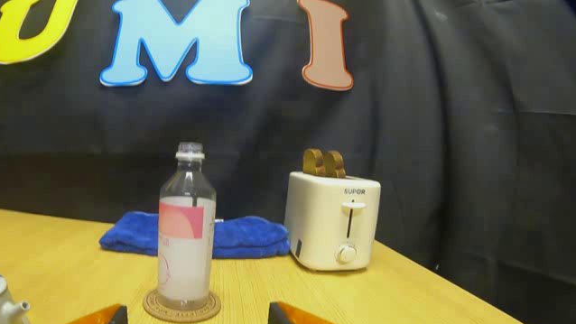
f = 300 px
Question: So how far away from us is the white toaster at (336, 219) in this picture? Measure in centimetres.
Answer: 41.7

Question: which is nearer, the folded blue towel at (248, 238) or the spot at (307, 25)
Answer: folded blue towel at (248, 238)

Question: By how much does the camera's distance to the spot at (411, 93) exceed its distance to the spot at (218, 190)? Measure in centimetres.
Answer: 10.4

